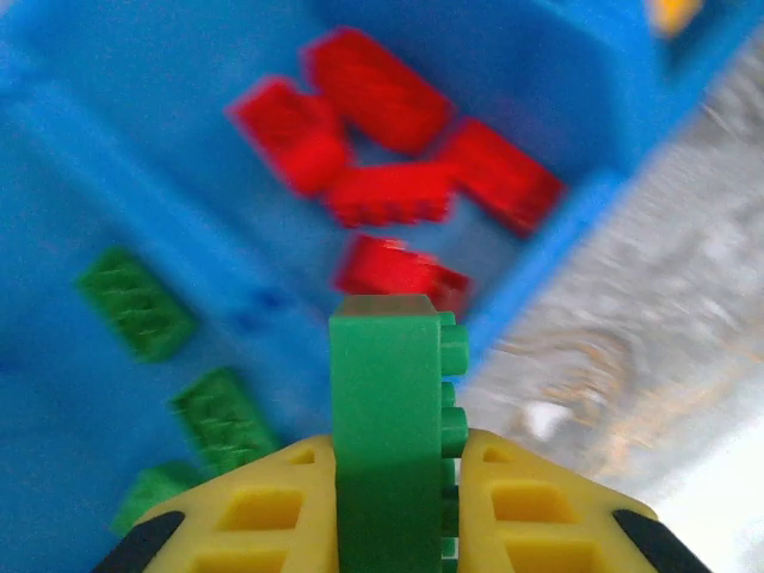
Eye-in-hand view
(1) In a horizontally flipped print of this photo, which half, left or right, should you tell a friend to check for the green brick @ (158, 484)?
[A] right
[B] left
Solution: [A]
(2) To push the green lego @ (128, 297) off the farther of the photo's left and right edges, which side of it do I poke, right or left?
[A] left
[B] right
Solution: [A]
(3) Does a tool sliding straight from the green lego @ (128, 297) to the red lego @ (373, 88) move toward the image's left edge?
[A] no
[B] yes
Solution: [A]
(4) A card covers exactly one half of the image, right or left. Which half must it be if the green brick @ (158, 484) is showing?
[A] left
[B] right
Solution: [B]
